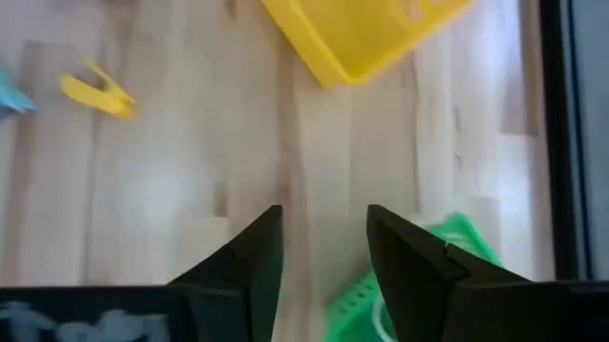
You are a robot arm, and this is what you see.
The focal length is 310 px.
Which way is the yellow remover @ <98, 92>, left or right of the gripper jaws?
left
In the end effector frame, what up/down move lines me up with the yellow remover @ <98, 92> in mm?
34mm up
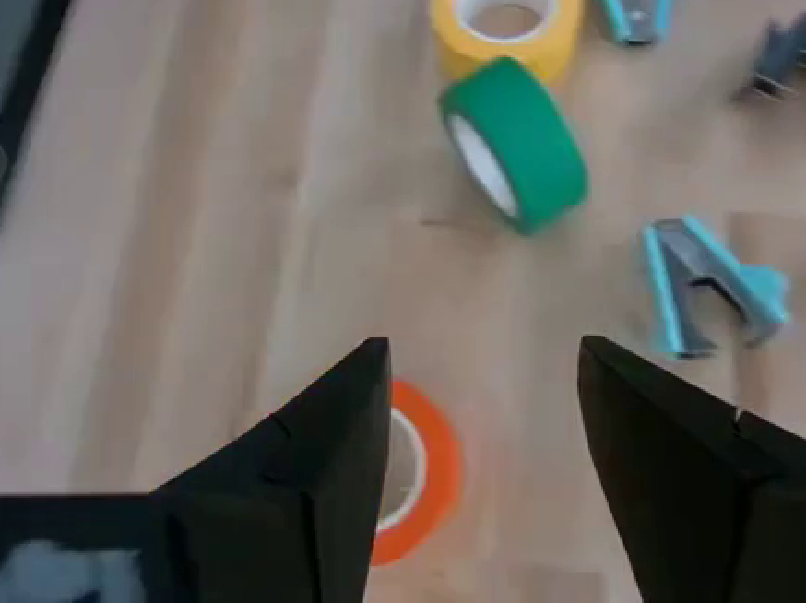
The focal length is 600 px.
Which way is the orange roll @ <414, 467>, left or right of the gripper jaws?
left
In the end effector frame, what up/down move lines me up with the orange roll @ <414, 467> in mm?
83mm down
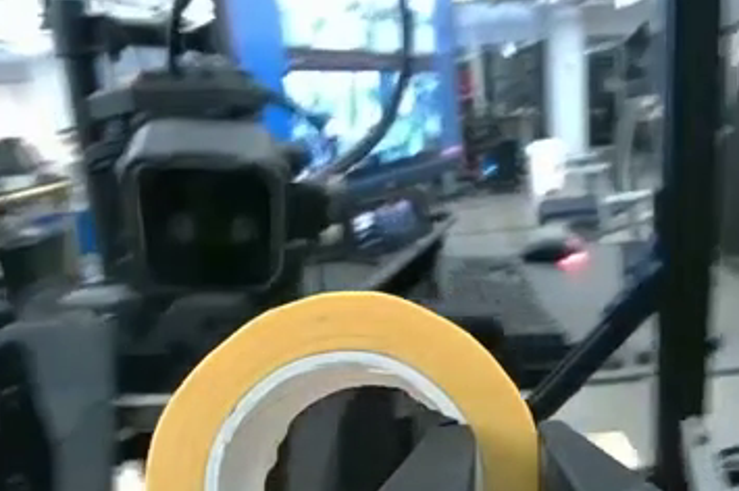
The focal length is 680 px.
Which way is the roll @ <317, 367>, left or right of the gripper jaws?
left
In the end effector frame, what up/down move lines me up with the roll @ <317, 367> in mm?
11mm up
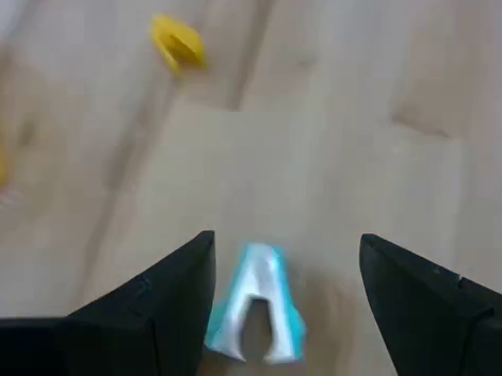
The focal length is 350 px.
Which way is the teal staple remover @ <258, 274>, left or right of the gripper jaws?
left
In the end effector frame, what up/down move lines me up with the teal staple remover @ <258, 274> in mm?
55mm down
